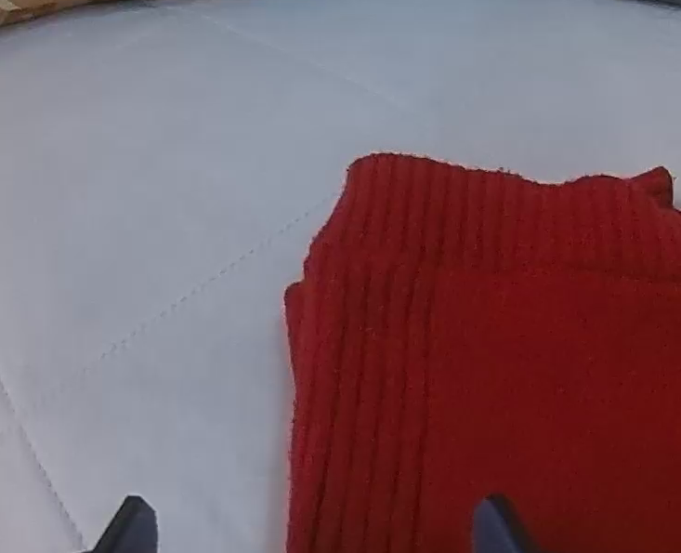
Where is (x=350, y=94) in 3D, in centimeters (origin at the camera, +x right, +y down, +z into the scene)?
(0.7, -10.6, 32.2)

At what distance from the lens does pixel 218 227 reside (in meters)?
0.263

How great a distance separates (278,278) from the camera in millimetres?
240

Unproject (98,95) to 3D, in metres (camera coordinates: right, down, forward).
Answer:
(-0.165, -0.131, 0.361)

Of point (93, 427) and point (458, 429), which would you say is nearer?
point (458, 429)

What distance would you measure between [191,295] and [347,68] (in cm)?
18.4

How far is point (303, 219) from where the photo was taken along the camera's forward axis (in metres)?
0.261

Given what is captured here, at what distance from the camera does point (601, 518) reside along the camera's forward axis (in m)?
0.140

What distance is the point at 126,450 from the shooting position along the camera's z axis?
19.5 centimetres

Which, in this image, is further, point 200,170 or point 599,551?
point 200,170

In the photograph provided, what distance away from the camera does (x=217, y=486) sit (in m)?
0.183

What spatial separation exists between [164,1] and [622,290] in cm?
44.4

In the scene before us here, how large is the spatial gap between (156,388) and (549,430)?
14.4cm

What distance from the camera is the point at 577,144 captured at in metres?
0.279

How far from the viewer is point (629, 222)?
20.1cm

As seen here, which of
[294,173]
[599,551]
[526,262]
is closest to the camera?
[599,551]

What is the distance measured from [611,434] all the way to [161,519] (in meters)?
0.151
